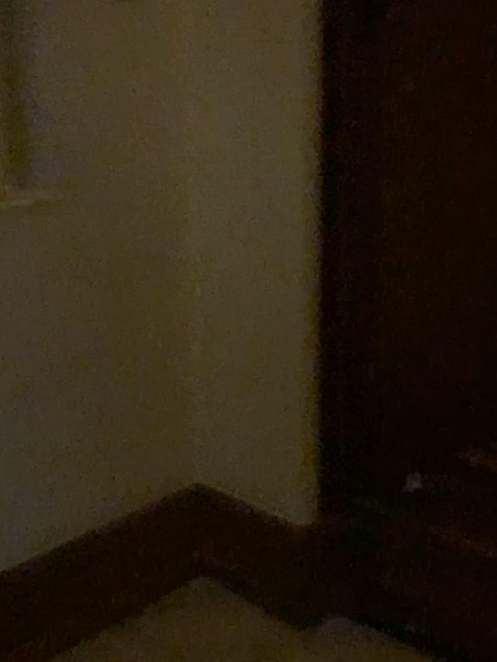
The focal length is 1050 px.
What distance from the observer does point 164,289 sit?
92.5 inches

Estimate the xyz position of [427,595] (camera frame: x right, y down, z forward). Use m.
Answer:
(0.37, 0.55, 2.23)

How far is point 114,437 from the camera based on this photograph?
91.5 inches

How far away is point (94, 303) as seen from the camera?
2195 millimetres

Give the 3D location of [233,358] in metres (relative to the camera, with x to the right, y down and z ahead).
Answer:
(-0.03, 0.06, 2.38)

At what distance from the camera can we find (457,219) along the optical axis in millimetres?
1977

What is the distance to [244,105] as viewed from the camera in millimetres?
2194

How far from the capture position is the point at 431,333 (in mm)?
2078

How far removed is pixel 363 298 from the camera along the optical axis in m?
2.18

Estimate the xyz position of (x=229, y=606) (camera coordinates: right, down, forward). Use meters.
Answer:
(-0.04, 0.62, 2.42)

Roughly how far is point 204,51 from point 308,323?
628 millimetres

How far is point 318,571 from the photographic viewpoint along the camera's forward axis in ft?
7.69

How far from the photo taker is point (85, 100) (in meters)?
2.06
